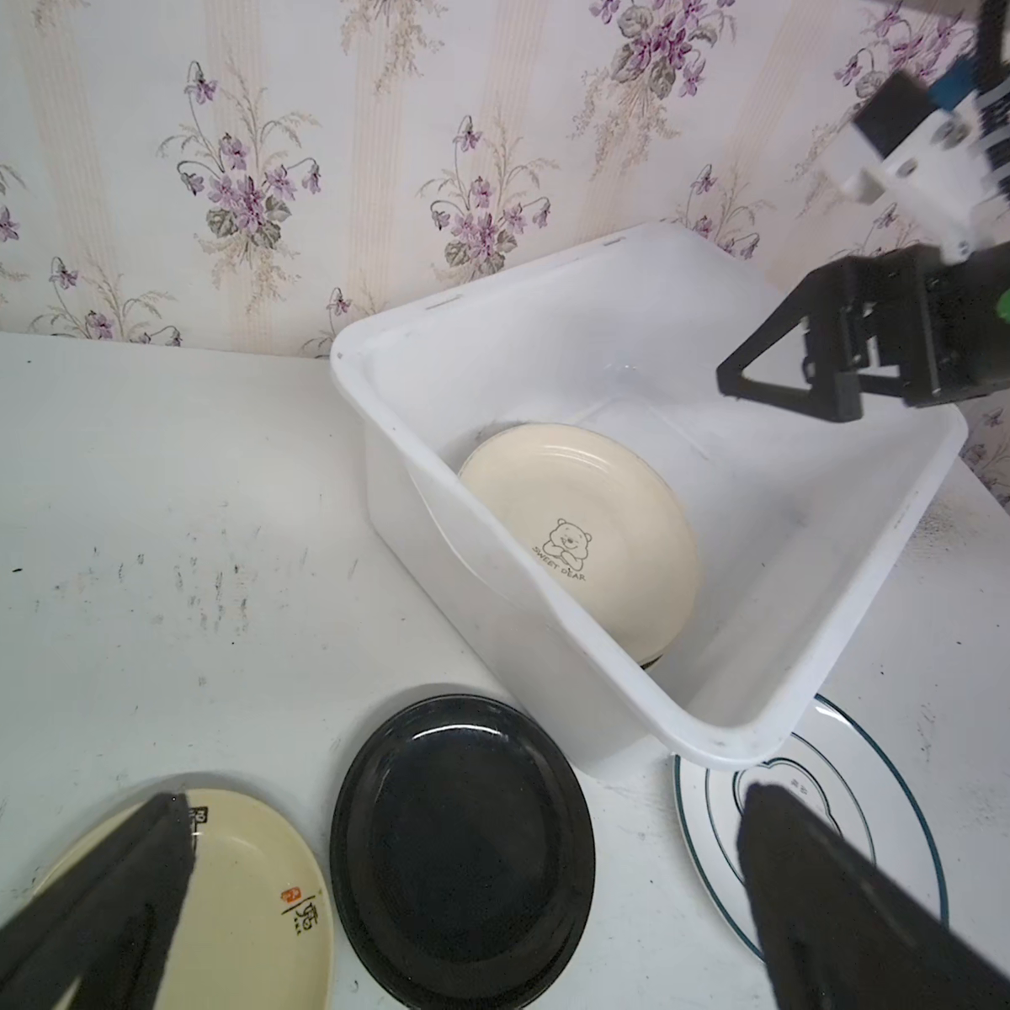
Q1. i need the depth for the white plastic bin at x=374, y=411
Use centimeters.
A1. 32.0 centimeters or so.

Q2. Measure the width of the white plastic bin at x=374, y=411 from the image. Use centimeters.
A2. My estimate is 32.5 centimeters.

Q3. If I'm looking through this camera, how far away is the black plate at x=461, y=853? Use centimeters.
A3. Estimated at 32.5 centimeters.

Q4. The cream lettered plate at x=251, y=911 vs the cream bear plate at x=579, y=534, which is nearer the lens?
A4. the cream lettered plate

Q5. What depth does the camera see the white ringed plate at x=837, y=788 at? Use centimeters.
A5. It's 40.0 centimeters away.

